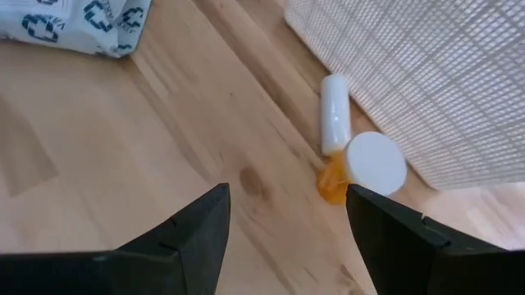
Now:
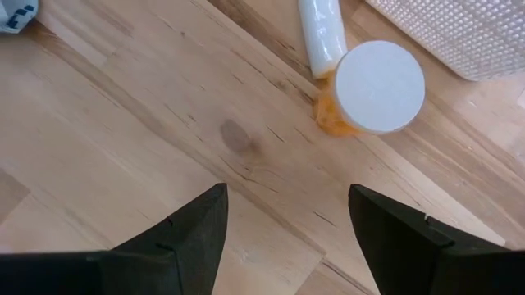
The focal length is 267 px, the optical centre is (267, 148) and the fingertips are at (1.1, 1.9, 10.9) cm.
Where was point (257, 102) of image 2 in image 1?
[275, 160]
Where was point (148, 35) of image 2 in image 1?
[206, 87]
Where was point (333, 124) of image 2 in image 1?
[335, 187]
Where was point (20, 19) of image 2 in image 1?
[119, 50]
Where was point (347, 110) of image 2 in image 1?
[353, 171]
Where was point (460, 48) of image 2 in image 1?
[428, 161]
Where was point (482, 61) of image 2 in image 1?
[443, 173]
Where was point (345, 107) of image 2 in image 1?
[352, 168]
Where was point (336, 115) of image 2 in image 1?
[341, 176]
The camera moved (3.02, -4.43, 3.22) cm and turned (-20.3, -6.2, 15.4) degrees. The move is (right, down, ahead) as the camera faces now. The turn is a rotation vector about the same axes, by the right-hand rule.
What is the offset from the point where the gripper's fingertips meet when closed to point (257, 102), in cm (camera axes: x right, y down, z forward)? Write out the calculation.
Same point in image 1: (275, 160)
Lens distortion: small
Corrected for the turn = (275, 160) rotated by (20.3, 6.2, -15.4) degrees = (295, 57)
Parallax in y = 57 − 102 = -45 px
Pixels from centre = 57 − 148 = -91 px
Depth = (focal length × move down − pixels from centre × move ahead) / parallax = (267 × (-4.43) − (-91) × 3.22) / (-45) = (-1182.81 − (-293.02)) / (-45) = -889.79 / (-45) = 19.8 cm
Right of the camera = (x − centre x) × depth / focal length = (257 − 267) × 19.8 / 267 = -0.7 cm
Down from the camera = (y − centre y) × depth / focal length = (102 − 148) × 19.8 / 267 = -3.4 cm
From the fingertips = (right, down, depth) − fingertips = (-0.7, -3.4, 19.8) − (1.1, 1.9, 10.9) = (-1.8, -5.3, 8.9) cm
Between the fingers? no
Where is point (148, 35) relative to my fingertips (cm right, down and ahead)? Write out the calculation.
Same point in image 1: (206, 87)
Lens distortion: small
Corrected for the turn = (206, 87) rotated by (20.3, 6.2, -15.4) degrees = (200, -4)
Parallax in x = 200 − 148 = 52 px
Pixels from centre = 200 − 267 = -67 px
Depth = (focal length × move right − pixels from centre × move ahead) / parallax = (267 × 3.02 − (-67) × 3.22) / 52 = (806.34 − (-215.74)) / 52 = 1022.08 / 52 = 19.7 cm
Right of the camera = (x − centre x) × depth / focal length = (148 − 267) × 19.7 / 267 = -8.8 cm
Down from the camera = (y − centre y) × depth / focal length = (35 − 148) × 19.7 / 267 = -8.3 cm
From the fingertips = (right, down, depth) − fingertips = (-8.8, -8.3, 19.7) − (1.1, 1.9, 10.9) = (-9.9, -10.2, 8.8) cm
Between the fingers? no
